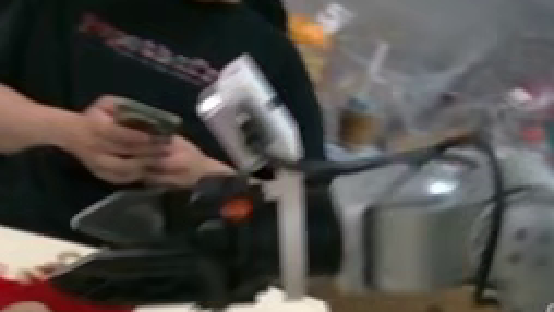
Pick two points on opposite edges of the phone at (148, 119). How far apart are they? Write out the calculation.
Physical size ≈ 8.0 cm
Edge pixels: (114, 108), (178, 130)
Apparent size = √((178 − 114)² + (130 − 108)²) = 68 px
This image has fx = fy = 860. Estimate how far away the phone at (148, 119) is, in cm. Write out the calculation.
Depth = focal length × physical size / apparent size = 860 × 8.0 / 68 = 101.2 cm
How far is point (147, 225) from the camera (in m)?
0.44
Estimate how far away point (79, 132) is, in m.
1.07
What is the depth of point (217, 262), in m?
0.42
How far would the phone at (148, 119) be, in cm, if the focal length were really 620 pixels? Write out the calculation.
Depth = focal length × physical size / apparent size = 620 × 8.0 / 68 = 72.9 cm
